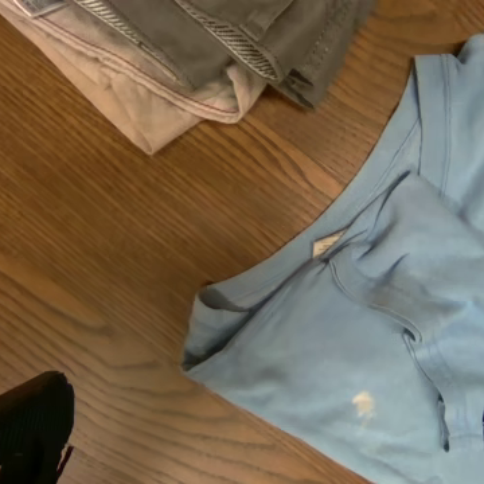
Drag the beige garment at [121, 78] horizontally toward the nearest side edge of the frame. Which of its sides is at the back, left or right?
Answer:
right
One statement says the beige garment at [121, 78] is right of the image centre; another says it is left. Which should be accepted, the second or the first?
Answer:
the second
